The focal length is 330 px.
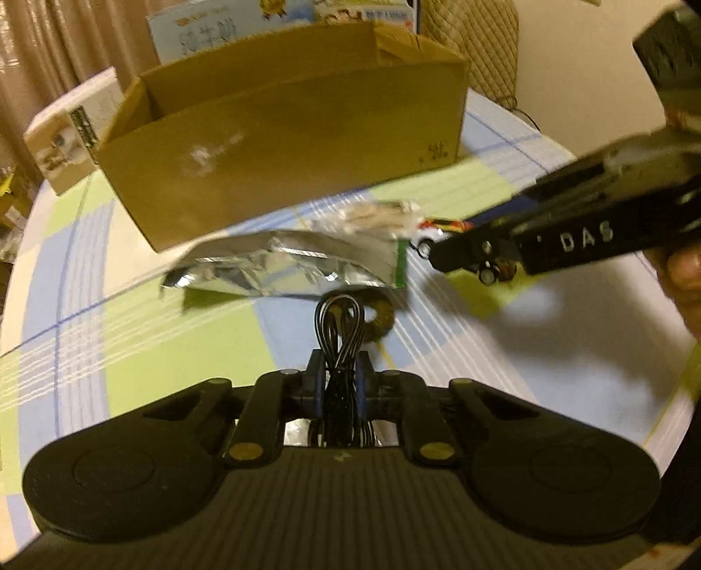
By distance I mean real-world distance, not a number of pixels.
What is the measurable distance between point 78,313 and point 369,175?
329 millimetres

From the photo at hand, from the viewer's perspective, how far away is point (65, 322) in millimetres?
244

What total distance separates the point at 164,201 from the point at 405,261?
210 millimetres

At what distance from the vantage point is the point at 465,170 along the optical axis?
33.0 cm

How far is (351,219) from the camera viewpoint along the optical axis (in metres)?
0.25

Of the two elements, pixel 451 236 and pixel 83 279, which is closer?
pixel 451 236

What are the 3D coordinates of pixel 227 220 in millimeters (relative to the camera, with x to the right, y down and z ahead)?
(-107, -54, 291)

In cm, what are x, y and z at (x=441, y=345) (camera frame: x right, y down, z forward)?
(6.9, 4.7, 21.7)

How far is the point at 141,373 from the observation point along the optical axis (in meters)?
0.21

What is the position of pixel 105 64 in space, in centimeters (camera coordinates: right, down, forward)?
(-96.8, -87.6, 84.6)

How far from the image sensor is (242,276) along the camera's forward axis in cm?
23.1

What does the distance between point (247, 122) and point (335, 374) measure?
19.2cm

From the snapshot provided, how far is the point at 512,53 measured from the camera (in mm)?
694

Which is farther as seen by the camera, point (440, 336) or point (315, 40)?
point (315, 40)

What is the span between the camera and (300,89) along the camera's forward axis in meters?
0.21

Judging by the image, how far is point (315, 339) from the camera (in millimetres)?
227

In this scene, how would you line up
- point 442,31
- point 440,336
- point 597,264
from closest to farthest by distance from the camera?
point 440,336 → point 597,264 → point 442,31

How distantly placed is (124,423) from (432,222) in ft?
0.56

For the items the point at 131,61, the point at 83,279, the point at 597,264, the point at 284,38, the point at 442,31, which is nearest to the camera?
the point at 597,264

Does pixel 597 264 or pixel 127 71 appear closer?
pixel 597 264

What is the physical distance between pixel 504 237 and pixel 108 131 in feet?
0.99

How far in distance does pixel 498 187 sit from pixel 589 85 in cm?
68.6

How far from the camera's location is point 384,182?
0.32m
